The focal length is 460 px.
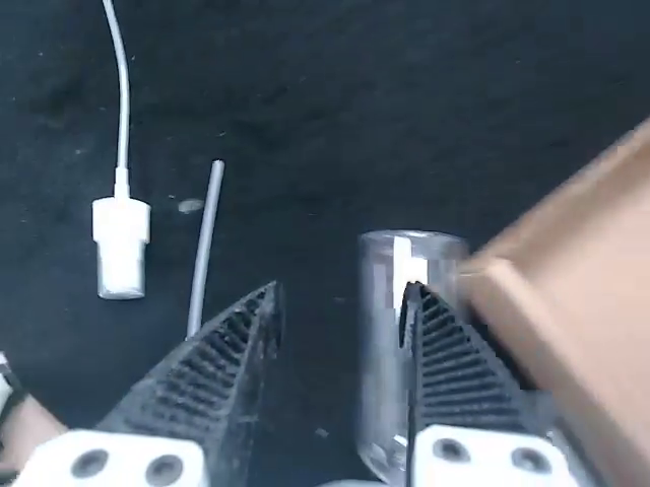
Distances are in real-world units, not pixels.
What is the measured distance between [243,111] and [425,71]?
0.304 feet

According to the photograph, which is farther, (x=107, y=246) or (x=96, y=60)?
(x=96, y=60)

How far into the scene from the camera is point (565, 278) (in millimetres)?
210

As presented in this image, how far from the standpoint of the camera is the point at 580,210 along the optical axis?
21.3cm

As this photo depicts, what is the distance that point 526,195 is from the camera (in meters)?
0.217

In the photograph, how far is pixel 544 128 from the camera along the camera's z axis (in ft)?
0.729

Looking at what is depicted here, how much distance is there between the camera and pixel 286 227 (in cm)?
21.8

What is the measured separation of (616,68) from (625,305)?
0.116m

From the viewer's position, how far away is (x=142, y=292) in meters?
0.209

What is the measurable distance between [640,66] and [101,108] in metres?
0.269

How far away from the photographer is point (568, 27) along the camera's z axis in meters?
0.231

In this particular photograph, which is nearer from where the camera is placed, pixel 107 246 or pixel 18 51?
pixel 107 246

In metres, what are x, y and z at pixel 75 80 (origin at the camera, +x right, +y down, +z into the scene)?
(-0.124, -0.080, 0.236)

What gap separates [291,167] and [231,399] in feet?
0.486

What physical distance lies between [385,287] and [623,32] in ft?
0.593

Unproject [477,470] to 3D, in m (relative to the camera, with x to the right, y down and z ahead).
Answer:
(0.025, 0.037, 0.072)

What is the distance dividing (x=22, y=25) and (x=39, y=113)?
5.2 centimetres

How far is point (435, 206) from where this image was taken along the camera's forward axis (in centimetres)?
21.7

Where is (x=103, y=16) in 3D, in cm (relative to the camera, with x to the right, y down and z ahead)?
(-11.3, -11.6, 24.2)

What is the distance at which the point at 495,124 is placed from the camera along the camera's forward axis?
0.224 metres
